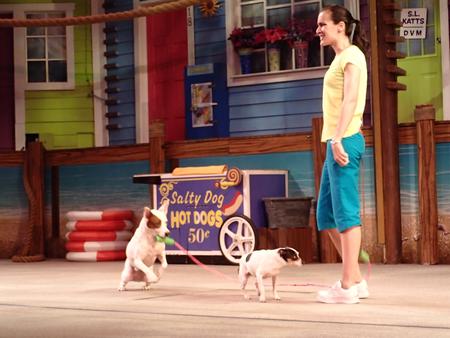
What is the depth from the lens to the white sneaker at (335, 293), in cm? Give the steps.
Edge pixels: (317, 293), (358, 294)
Actual size across the line of sight ≈ 23.8 cm
Apparent size = √((358 − 317)² + (294 − 293)²) = 41 px
Focal length ≈ 1040 px
Depth = focal length × actual size / apparent size = 1040 × 23.8 / 41 = 603.7 cm
